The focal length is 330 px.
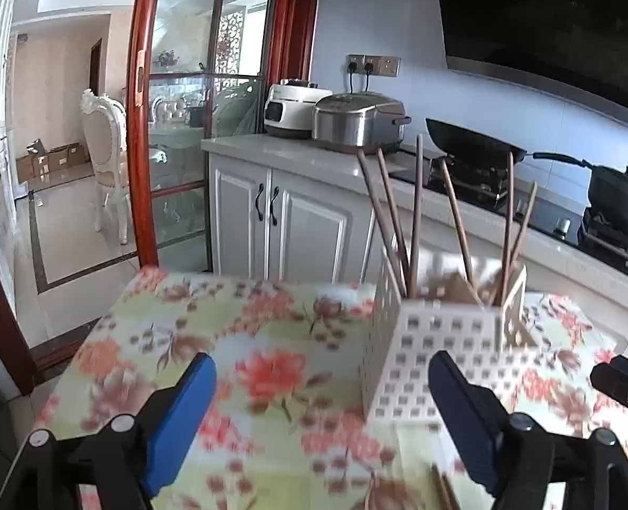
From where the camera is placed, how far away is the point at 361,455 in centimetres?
24.6

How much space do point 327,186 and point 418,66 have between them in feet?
2.38

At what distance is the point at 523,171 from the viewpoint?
969mm

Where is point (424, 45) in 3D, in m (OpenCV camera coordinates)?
(0.428, -0.842, 1.048)

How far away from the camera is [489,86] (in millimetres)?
945

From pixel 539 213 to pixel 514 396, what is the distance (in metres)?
0.58

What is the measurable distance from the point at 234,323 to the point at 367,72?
127.4 centimetres

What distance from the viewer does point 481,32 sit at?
2.497ft

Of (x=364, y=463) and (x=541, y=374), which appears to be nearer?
(x=364, y=463)

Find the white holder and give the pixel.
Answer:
[435,348]

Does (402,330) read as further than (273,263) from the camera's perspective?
No

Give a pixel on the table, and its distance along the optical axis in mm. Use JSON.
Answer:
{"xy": [282, 348], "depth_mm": 364}

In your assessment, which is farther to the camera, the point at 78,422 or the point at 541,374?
the point at 541,374

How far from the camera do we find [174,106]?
3.865 ft

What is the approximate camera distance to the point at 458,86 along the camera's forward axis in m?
1.02

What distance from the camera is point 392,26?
43.49 inches

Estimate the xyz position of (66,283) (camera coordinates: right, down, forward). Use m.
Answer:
(-1.521, 0.152, 1.577)

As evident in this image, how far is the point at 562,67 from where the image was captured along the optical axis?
25.70 inches

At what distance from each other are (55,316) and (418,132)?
196.5 cm
